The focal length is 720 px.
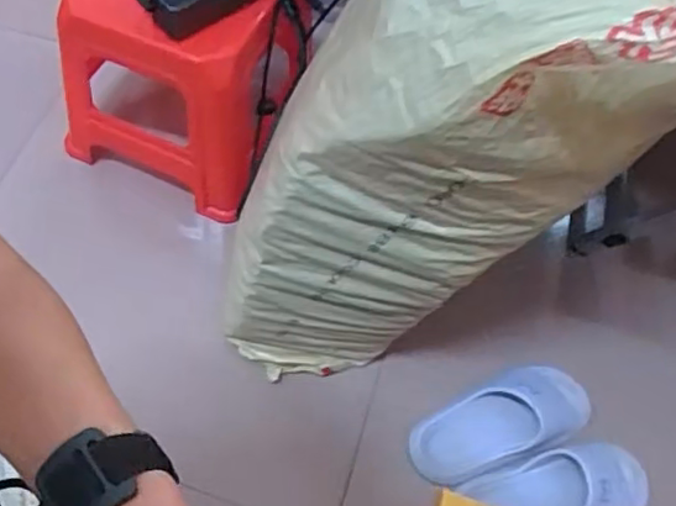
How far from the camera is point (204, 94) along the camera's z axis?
0.844m

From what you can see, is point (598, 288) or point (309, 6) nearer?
point (309, 6)

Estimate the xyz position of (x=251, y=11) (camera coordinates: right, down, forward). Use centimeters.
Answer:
(-10.9, -29.6, 87.4)

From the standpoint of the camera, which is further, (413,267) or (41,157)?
(41,157)

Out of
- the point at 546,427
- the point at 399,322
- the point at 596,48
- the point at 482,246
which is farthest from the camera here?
the point at 546,427

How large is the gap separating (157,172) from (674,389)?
0.740 meters

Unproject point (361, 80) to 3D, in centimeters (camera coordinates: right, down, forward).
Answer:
(1.6, -13.5, 57.0)

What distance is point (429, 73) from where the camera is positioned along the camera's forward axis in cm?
51.4

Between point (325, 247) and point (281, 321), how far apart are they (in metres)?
0.166

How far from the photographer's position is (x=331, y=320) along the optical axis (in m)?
0.825

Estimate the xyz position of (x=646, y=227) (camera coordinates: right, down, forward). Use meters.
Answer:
(0.401, -0.034, 1.033)

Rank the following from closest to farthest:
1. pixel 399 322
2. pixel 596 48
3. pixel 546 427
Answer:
pixel 596 48 → pixel 399 322 → pixel 546 427

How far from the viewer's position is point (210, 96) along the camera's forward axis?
2.792 ft

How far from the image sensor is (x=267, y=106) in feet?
3.073

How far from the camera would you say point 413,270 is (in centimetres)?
70.1

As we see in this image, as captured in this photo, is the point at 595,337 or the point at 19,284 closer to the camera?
the point at 19,284

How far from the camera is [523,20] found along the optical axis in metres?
0.461

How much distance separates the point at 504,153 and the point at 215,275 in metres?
0.582

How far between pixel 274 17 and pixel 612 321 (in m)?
0.618

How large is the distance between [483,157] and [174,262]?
1.994ft

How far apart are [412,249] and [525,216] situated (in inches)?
4.11

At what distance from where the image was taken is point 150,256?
103.9 cm

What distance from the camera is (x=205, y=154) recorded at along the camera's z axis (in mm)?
926
